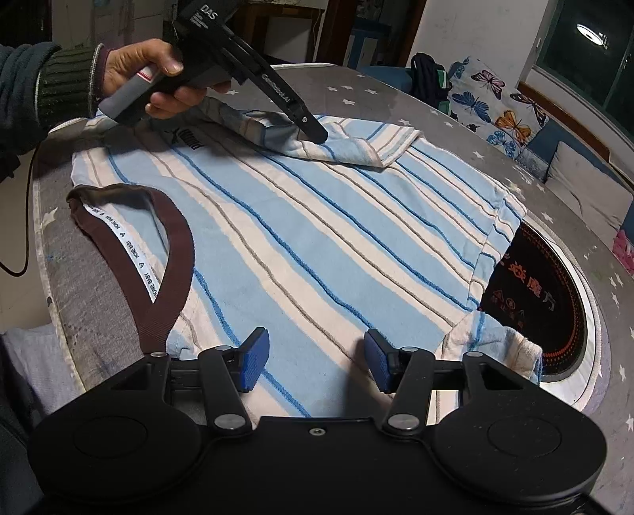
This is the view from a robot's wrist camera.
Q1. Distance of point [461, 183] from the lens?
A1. 340mm.

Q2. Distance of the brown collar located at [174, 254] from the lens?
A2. 184mm.

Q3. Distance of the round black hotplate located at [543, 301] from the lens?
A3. 250mm.

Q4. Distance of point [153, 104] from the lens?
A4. 218mm.

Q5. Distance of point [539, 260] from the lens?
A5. 294mm.

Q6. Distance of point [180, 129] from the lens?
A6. 297mm.

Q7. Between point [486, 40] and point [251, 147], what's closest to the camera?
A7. Point [251, 147].

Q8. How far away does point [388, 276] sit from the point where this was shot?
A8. 216mm.

